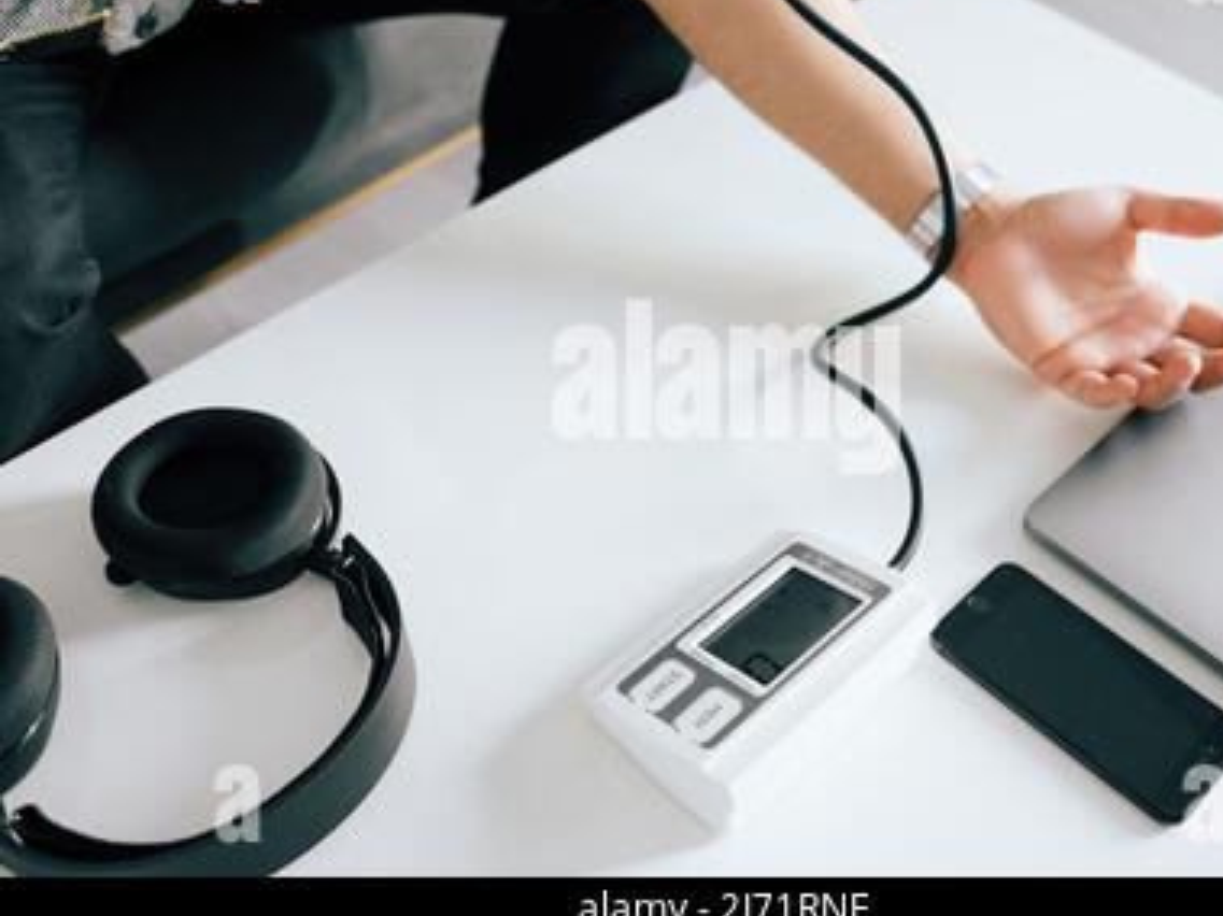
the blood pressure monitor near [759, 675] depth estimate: 77.8 centimeters.
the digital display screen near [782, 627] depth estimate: 79.7 centimeters.
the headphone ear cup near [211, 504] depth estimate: 81.1 centimeters.
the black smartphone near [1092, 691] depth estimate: 81.1 centimeters.
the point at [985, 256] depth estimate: 93.6 centimeters.
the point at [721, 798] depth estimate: 75.5 centimeters.
